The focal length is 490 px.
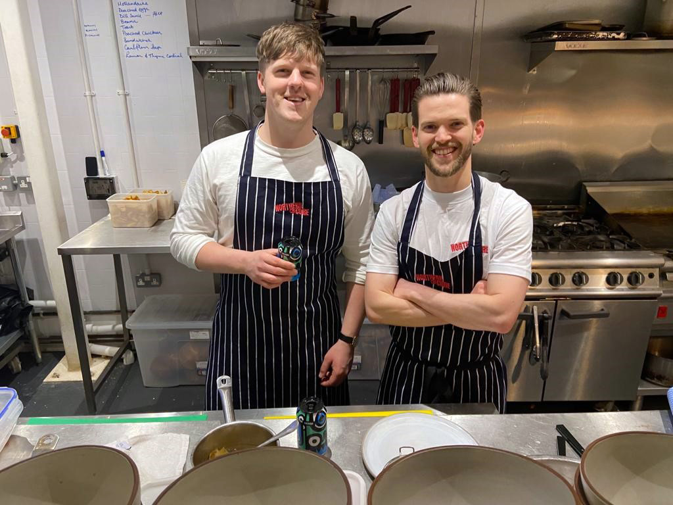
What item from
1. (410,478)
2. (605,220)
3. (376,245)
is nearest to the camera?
(410,478)

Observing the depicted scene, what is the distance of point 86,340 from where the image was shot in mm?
2615

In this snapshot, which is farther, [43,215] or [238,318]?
[43,215]

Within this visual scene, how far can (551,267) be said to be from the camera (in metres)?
2.26

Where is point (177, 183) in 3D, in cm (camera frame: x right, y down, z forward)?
(-99, -43, 303)

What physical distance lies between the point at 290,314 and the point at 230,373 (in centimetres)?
28

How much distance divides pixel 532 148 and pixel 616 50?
26.9 inches

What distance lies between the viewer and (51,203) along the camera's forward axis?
275 cm

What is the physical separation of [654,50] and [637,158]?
61 cm

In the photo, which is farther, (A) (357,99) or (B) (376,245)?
(A) (357,99)

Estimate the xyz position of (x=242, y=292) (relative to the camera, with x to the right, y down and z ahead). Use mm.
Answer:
(-301, 128, 1562)

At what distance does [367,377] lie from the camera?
2.98 meters

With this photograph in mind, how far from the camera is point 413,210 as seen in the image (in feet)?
4.64

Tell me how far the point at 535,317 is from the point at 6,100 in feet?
10.3

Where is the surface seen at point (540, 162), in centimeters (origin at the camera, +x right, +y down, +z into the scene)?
(126, -55, 299)

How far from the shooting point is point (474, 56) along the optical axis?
2818mm

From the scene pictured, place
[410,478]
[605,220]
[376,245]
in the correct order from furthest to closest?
[605,220], [376,245], [410,478]

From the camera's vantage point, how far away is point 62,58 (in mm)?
2760

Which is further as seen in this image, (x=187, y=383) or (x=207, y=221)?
(x=187, y=383)

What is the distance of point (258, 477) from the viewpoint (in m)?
0.62

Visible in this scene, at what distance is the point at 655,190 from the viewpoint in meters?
2.93

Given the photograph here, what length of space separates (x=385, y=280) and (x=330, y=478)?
0.85 m

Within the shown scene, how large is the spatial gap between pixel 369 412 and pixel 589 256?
5.34 feet
